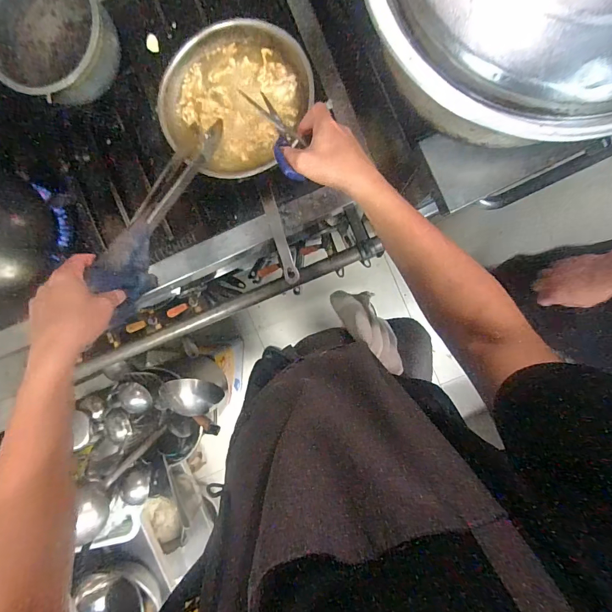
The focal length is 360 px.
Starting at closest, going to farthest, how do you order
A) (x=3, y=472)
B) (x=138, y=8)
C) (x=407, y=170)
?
1. (x=3, y=472)
2. (x=407, y=170)
3. (x=138, y=8)

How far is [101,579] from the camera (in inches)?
44.44

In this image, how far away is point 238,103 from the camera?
0.64 metres

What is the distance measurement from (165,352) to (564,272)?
1106 millimetres

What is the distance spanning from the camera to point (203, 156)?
2.036 ft

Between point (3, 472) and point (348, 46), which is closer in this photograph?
point (3, 472)

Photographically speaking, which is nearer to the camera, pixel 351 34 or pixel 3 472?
pixel 3 472

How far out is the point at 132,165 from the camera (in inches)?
30.43

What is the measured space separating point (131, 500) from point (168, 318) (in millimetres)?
486

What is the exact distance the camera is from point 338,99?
0.68 metres

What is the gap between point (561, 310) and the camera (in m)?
0.68

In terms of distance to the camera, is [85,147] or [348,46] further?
[85,147]

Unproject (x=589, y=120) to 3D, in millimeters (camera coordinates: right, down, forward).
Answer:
(290, -190, 373)

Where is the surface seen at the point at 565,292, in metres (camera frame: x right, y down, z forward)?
(0.467, -0.024, 0.657)

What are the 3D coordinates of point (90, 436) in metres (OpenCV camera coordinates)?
(-0.555, 0.336, 0.940)

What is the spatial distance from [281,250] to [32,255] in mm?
513

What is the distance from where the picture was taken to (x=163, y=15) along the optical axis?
0.71 meters

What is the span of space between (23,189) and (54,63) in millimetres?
261

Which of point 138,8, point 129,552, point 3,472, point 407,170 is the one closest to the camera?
point 3,472

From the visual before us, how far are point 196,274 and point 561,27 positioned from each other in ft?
2.16

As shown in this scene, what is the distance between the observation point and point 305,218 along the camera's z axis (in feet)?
2.34

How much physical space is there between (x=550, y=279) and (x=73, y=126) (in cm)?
97.9

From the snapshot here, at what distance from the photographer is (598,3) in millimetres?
330
